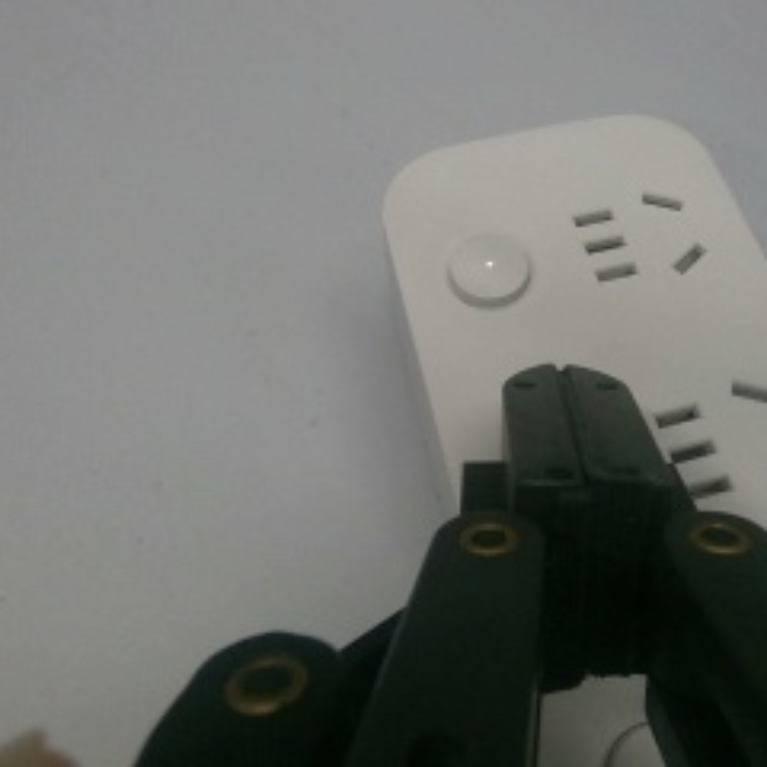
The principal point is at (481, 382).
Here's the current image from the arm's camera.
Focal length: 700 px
Give the 3D coordinates of the white power strip relative to the camera origin, in cm, with the axis convention x forward, y left, z up.
[13.3, -3.0, 1.5]

Report x, y, z in cm for the round button, relative to the camera, with axes x forward, y left, z up.
[13.2, -0.2, 2.1]

